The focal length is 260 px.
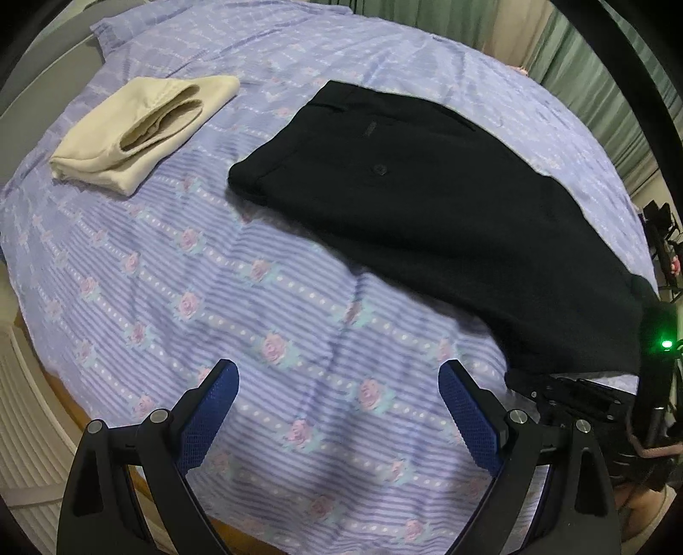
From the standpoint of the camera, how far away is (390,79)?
0.336m

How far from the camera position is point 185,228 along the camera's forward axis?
0.710 feet

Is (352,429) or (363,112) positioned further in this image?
(363,112)

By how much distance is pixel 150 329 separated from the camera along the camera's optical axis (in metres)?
0.180

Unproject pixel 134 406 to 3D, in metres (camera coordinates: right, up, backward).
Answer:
(-0.170, -0.098, -0.153)

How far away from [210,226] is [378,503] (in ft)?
0.901

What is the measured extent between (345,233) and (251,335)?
0.363 feet

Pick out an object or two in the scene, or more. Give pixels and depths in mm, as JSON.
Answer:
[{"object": "bed", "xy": [255, 299], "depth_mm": 197}]

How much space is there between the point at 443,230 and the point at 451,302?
65mm

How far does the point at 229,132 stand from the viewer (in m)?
0.267

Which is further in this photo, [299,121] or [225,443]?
[299,121]

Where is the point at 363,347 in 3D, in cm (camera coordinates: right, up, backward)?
(1.8, -4.3, -18.9)

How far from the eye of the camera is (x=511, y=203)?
0.797ft

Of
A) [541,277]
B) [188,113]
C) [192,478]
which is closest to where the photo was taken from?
[192,478]

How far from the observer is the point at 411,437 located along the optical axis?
0.553 feet

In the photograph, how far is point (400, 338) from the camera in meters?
0.193

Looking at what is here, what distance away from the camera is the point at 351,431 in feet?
0.554

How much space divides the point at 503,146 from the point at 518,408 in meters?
0.323
